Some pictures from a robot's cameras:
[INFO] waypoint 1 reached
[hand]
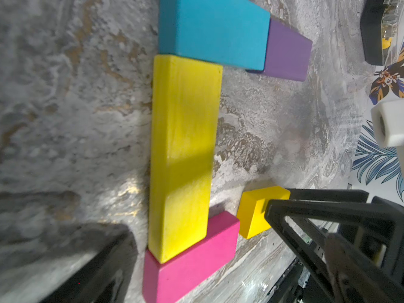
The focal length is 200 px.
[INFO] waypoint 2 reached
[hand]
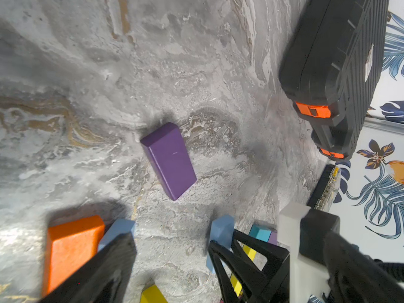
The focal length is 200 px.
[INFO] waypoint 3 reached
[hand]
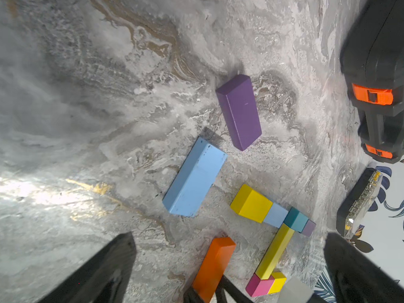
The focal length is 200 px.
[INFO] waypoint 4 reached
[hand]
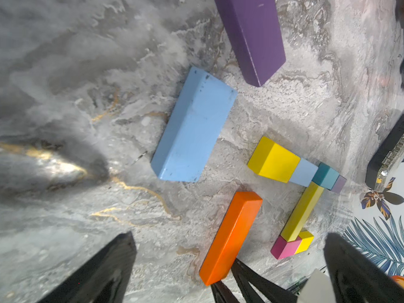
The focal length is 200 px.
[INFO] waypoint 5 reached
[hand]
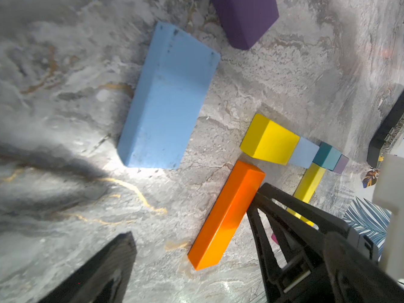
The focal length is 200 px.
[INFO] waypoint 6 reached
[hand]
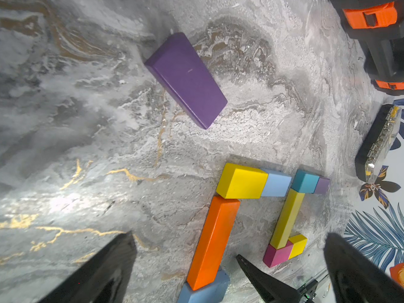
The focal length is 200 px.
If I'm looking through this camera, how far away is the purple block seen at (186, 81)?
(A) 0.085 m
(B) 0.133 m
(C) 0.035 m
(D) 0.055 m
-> (B) 0.133 m
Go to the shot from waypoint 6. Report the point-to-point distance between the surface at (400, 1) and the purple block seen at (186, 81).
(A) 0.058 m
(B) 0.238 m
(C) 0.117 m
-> (B) 0.238 m
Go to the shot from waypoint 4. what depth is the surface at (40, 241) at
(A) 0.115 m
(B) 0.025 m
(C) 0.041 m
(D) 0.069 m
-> (A) 0.115 m
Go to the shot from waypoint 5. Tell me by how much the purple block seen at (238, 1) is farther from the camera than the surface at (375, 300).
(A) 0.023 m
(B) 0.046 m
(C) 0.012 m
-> (A) 0.023 m
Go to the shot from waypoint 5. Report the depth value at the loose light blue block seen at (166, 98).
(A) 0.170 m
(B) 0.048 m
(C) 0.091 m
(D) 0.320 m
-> (C) 0.091 m
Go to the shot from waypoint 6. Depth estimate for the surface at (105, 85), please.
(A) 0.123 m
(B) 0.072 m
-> (A) 0.123 m
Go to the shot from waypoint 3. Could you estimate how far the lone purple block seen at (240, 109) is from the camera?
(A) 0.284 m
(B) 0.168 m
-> (B) 0.168 m
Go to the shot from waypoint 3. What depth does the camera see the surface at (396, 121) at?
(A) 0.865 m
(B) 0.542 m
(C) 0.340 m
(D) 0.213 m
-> (C) 0.340 m
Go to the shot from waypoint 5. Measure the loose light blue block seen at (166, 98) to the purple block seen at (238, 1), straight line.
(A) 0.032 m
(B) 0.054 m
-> (B) 0.054 m
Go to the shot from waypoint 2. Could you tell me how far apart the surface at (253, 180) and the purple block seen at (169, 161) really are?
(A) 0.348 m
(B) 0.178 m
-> (B) 0.178 m
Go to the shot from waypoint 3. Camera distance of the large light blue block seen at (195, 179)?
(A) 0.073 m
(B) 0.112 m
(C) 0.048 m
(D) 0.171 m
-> (D) 0.171 m
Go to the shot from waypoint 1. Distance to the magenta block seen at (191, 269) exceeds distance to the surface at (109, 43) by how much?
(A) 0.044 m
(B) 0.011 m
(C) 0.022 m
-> (A) 0.044 m
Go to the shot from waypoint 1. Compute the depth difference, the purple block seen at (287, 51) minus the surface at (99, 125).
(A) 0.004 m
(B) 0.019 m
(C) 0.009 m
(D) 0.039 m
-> (D) 0.039 m
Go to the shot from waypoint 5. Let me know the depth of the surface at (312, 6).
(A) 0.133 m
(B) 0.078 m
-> (A) 0.133 m
